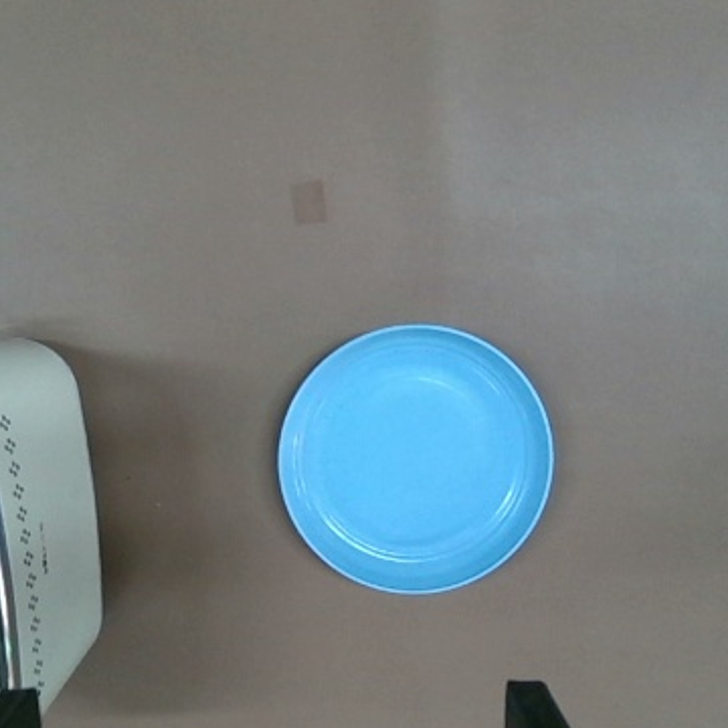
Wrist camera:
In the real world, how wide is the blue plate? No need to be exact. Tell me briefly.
Close to 8 inches.
